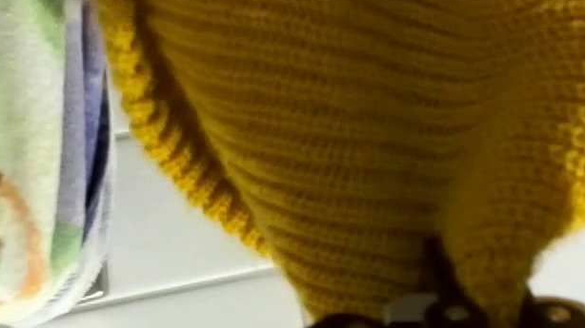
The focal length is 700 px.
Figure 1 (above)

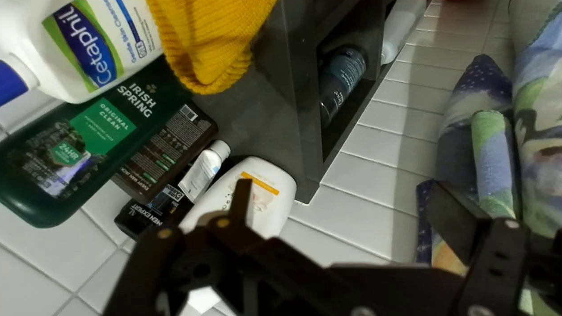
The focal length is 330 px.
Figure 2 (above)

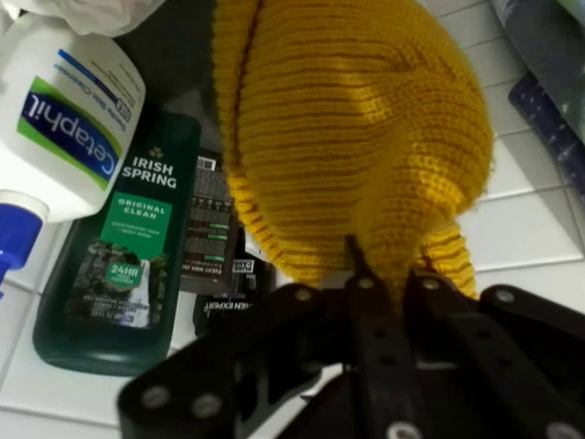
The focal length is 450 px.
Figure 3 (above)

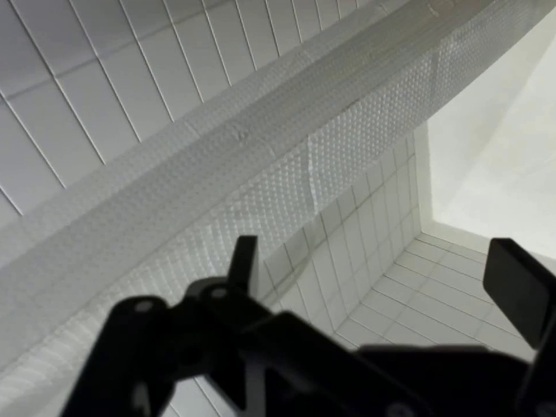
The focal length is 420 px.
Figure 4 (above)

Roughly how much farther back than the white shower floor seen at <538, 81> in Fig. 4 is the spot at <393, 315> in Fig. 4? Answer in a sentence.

That's about 32cm.

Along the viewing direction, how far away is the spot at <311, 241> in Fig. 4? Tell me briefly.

Looks like 121cm.

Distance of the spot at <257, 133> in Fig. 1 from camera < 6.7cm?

No

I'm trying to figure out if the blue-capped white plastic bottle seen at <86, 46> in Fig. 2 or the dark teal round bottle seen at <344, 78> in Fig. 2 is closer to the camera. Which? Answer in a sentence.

The blue-capped white plastic bottle is in front.

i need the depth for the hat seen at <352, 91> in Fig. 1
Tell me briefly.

Around 15cm.

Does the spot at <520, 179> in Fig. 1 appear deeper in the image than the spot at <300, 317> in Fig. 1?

No

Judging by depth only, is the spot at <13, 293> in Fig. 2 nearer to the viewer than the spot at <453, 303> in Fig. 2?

No

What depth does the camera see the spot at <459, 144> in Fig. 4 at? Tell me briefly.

144cm, roughly.

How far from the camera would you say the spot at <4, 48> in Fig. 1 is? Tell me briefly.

About 22cm from the camera.

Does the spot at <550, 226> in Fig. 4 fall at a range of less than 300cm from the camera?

Yes

